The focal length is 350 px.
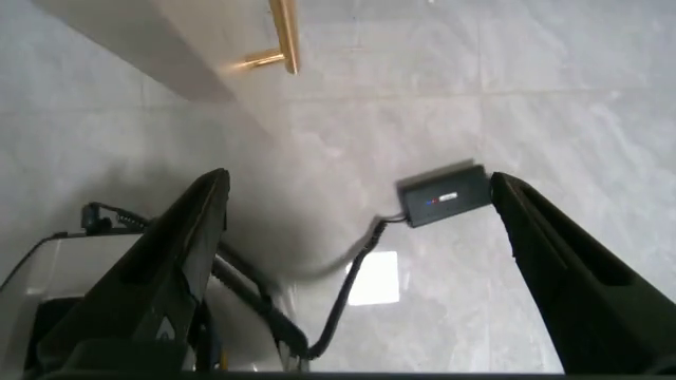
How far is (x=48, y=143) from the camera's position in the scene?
797 mm

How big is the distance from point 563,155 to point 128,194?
3.459ft

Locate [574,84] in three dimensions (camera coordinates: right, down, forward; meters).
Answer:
(0.597, -0.261, 0.853)

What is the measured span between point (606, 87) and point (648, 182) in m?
0.262

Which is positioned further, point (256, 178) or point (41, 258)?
point (256, 178)

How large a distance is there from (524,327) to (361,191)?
0.538m

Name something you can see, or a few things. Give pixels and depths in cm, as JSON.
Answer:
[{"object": "black adapter", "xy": [444, 197], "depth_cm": 79.4}]

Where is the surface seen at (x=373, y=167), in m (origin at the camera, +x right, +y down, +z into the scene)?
(0.091, -0.052, 0.824)

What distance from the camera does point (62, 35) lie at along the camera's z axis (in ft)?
2.597

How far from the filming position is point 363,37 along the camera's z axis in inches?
32.15

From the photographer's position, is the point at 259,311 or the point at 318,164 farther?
the point at 318,164

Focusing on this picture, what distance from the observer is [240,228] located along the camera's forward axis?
0.820 m

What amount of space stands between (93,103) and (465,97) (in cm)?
88.1

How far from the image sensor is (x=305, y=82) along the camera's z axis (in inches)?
32.06

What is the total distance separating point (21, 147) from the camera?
2.607 feet

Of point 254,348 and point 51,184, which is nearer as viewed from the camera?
point 254,348

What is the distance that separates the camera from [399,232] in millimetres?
824

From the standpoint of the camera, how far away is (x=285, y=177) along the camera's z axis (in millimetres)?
813
